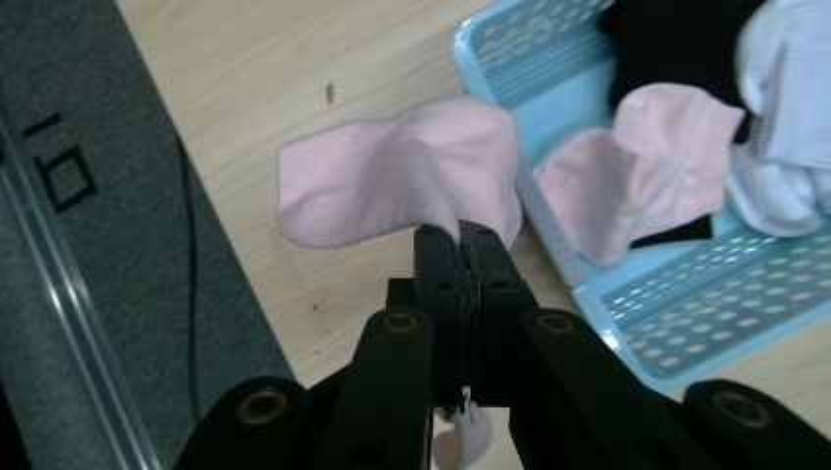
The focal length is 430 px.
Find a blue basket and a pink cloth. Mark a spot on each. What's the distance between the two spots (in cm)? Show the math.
Blue basket: pixel (700, 298), depth ≈ 26.7 cm
Pink cloth: pixel (385, 175), depth ≈ 15.5 cm
Difference across the image ≈ 20.1 cm
Depth difference = 26.7 − 15.5 = 11.2 cm
Straight-line distance = √(difference across the image² + depth difference²) = √(20.1² + 11.2²) = 23.0 cm
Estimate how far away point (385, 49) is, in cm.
30.0
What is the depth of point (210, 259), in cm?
94.0
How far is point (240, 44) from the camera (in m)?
0.305
